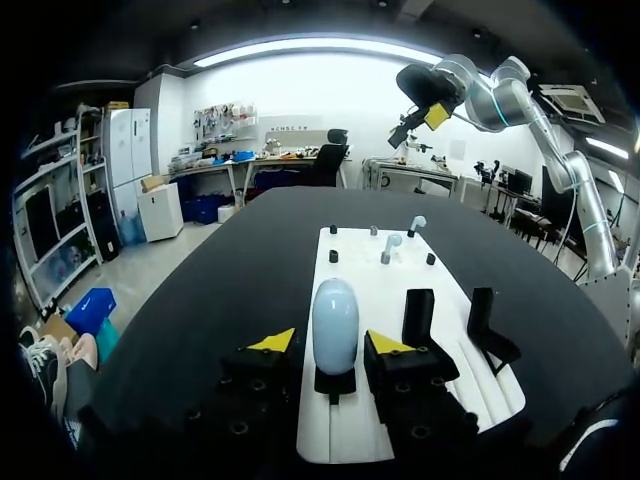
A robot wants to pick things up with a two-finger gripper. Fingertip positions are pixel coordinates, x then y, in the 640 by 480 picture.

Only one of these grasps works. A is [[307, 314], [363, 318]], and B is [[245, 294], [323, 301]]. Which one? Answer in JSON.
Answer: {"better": "A", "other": "finger_hits_object"}

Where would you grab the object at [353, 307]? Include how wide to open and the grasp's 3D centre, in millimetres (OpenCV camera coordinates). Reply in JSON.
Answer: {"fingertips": [[292, 345], [374, 347]], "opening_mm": 44, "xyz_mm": [0, 51, 104]}

